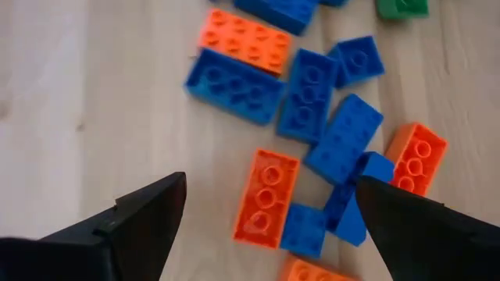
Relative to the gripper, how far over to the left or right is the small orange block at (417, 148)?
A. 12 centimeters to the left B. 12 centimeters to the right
B
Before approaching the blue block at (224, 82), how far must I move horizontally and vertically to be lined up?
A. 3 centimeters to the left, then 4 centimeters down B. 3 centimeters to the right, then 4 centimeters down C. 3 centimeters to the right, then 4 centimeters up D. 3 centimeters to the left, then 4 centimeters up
D
